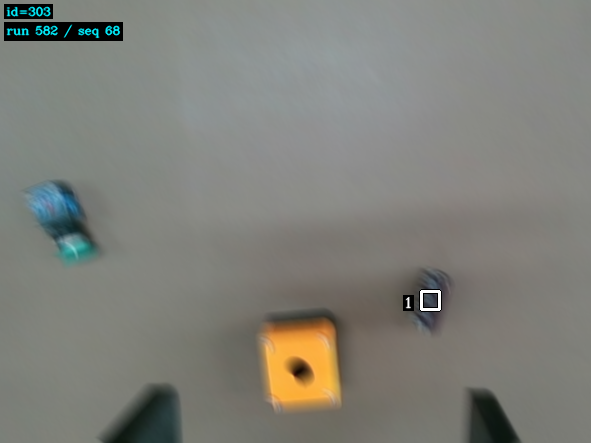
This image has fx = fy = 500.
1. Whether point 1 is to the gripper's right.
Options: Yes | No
Yes
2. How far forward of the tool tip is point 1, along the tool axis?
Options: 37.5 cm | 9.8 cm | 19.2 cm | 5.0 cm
37.5 cm
